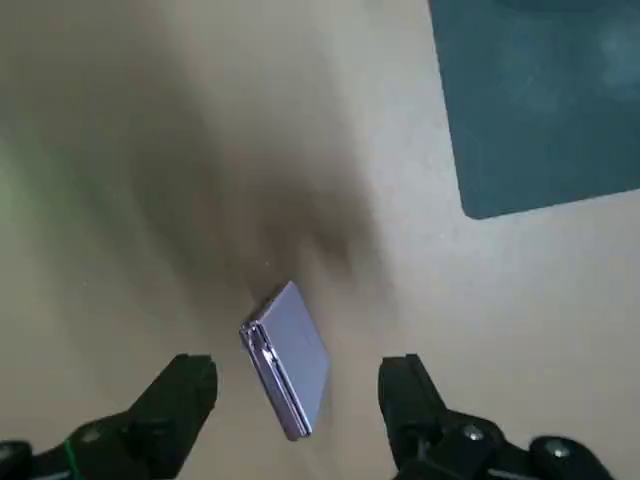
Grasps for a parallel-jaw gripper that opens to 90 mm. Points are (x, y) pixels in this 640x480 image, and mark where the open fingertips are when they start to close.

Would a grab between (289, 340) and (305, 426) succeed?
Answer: No

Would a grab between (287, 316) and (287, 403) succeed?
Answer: No

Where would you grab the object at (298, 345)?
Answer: [[244, 372], [331, 348]]

